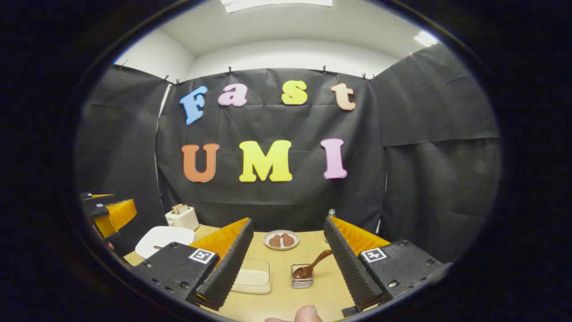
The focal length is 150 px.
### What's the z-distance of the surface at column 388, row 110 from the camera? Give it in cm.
88.3 centimeters

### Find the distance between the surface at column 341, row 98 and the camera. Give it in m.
1.019 meters

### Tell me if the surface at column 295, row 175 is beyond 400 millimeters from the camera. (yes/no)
Yes

